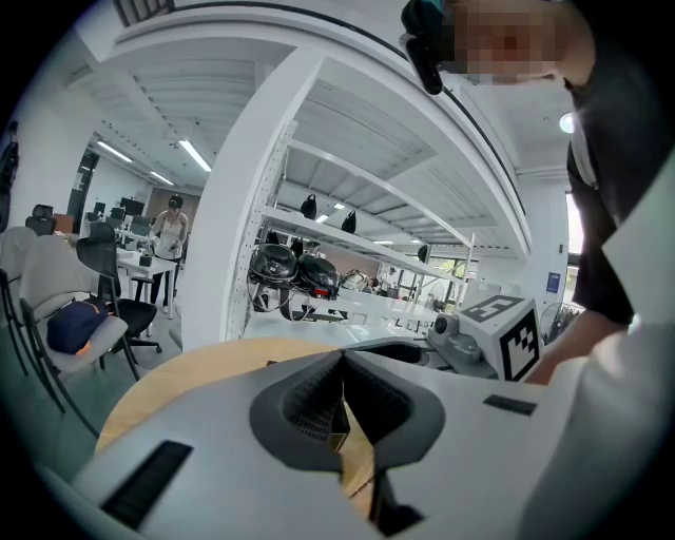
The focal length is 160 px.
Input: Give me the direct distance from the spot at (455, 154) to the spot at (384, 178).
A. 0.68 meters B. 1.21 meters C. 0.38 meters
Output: B
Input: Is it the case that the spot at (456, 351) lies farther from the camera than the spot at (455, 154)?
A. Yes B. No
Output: B
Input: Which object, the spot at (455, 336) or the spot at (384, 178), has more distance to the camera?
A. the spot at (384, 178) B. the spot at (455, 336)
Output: A
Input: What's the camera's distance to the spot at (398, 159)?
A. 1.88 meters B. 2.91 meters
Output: A
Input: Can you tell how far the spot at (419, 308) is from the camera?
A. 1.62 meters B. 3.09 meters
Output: A
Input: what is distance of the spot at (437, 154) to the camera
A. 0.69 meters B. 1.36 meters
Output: B
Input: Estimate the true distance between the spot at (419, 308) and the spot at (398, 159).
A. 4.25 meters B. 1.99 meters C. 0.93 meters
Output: B
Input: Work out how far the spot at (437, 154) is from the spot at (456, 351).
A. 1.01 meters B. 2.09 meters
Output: B
